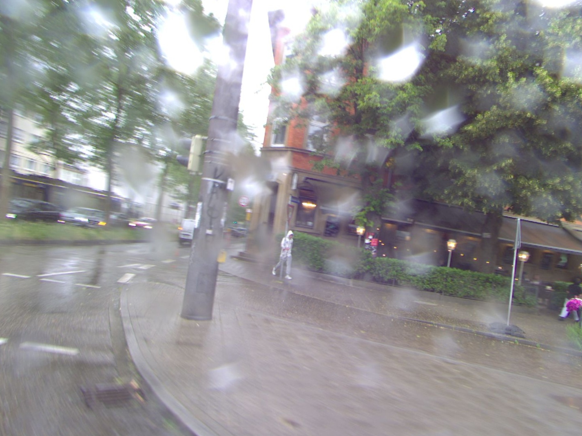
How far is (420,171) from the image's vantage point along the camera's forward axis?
15941 millimetres

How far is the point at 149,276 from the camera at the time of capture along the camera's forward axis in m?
10.8

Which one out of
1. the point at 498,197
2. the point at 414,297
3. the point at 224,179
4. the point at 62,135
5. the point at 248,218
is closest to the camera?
the point at 224,179

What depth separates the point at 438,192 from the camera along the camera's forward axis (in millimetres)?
14988

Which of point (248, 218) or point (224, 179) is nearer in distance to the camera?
point (224, 179)

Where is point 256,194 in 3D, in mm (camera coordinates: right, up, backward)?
(-1749, 1133, -20885)

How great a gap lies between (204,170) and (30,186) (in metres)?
33.1

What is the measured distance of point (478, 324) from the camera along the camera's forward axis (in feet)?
36.9

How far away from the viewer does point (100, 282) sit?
29.2 ft

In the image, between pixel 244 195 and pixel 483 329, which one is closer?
pixel 483 329

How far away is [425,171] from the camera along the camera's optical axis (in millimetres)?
15742

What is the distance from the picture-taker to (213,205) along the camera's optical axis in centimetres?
652

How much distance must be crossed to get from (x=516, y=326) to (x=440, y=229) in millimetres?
7253

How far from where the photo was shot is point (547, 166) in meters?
12.4

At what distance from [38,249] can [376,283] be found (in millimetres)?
12747

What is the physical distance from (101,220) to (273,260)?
1415 centimetres

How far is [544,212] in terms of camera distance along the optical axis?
1193cm

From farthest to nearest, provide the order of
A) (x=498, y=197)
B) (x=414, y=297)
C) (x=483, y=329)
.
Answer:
(x=414, y=297)
(x=498, y=197)
(x=483, y=329)

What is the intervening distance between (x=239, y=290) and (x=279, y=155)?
10464 millimetres

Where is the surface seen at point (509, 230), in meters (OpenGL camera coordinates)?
(11.71, -0.63, -21.13)

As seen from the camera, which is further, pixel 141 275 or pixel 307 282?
pixel 307 282

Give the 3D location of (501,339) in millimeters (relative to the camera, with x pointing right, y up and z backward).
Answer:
(5410, -3003, -10059)

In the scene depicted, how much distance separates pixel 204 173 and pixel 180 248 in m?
22.2
